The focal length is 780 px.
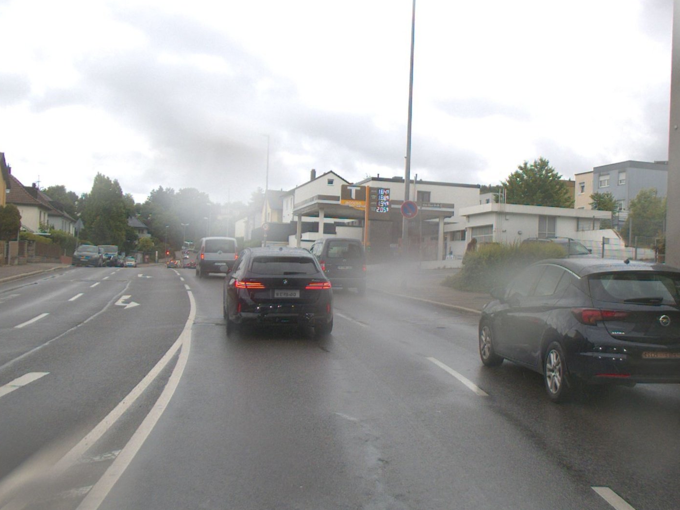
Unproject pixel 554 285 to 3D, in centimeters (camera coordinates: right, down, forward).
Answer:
(239, 32, 868)

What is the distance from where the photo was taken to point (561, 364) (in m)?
7.45

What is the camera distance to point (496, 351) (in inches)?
409

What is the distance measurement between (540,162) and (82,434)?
223ft

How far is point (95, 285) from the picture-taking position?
27.2 meters

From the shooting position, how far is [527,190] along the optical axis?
69.6 meters

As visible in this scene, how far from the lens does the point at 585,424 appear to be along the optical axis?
23.5 ft

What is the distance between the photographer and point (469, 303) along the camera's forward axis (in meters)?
21.1

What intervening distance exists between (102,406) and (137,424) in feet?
2.63

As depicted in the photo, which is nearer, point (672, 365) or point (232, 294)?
point (672, 365)

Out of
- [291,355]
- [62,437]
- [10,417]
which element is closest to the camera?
[62,437]

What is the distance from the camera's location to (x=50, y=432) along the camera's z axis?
6.46 m

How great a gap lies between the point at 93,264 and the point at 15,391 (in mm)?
62884

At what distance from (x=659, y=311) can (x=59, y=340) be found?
29.8 ft

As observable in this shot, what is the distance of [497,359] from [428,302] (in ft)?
39.1

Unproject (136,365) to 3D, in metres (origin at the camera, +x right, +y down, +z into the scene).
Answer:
(-2.58, 1.34, 10.03)

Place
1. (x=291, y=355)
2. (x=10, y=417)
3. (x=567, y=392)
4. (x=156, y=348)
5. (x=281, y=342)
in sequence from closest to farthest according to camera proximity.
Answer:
(x=10, y=417) → (x=567, y=392) → (x=291, y=355) → (x=156, y=348) → (x=281, y=342)

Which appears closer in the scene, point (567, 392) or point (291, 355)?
point (567, 392)

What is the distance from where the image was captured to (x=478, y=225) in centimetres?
5371

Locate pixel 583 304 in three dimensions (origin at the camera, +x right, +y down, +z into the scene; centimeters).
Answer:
(236, 46, 755)

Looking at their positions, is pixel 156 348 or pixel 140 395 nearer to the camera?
pixel 140 395

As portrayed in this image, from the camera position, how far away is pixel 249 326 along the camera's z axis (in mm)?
13297

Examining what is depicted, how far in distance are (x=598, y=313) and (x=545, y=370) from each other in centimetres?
151
